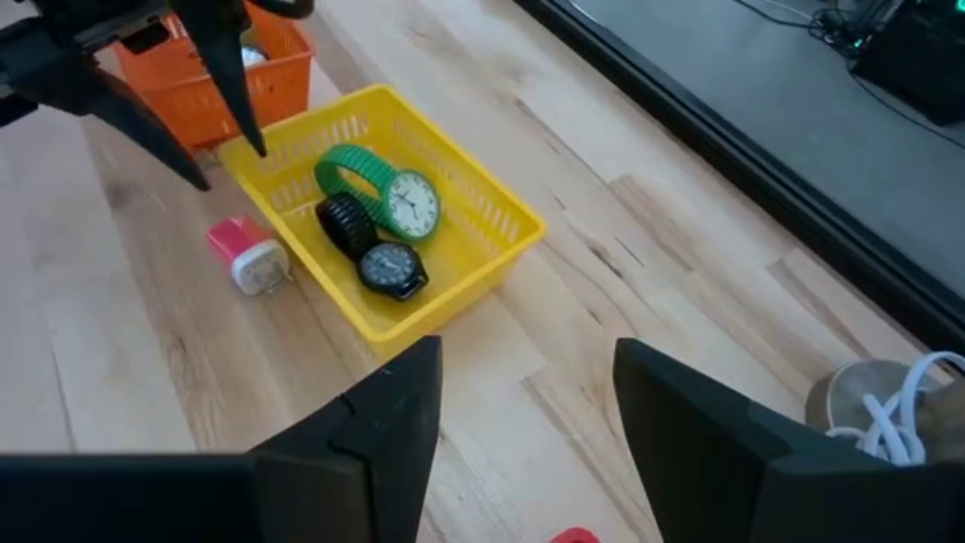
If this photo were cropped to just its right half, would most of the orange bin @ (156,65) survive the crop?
no

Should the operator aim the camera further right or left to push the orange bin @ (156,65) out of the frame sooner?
right

